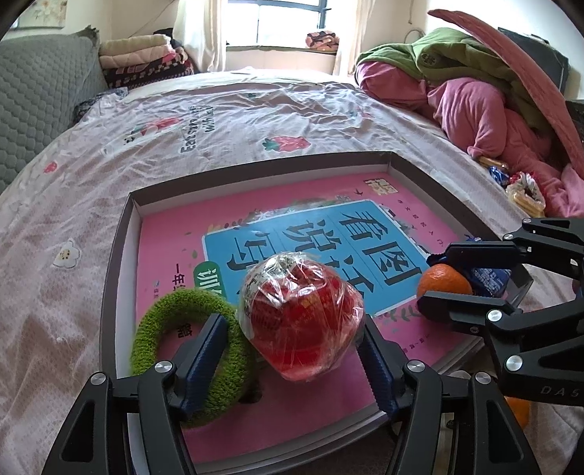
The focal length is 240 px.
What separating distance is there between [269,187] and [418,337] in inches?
7.53

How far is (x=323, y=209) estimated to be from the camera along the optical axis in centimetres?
22.4

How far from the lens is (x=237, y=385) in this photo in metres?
0.09

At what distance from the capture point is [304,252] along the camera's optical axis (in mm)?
181

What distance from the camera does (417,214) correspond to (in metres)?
0.23

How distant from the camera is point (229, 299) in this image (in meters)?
0.15

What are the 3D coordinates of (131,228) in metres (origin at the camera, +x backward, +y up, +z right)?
(-0.175, 0.010, -0.137)

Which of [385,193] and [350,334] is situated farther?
[385,193]

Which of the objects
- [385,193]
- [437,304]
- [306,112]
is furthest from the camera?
[306,112]

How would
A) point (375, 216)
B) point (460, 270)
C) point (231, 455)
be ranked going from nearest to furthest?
1. point (231, 455)
2. point (460, 270)
3. point (375, 216)

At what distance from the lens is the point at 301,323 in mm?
80

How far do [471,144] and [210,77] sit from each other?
122.4 cm

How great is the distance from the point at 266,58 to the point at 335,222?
9.119 feet

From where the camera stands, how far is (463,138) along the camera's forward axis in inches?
19.50

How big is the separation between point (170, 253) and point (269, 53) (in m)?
2.83

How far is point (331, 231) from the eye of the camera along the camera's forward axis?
0.656 feet

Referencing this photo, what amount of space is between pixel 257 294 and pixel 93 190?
0.28 m

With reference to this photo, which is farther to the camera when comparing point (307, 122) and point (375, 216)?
point (307, 122)

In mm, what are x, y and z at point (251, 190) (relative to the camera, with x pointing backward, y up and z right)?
(-238, 47, -41)

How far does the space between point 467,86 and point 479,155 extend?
0.23 meters

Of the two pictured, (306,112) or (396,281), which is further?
(306,112)

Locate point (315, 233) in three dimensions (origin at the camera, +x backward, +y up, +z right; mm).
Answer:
(-197, 3, 19)

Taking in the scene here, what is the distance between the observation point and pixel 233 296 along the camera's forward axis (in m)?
0.15
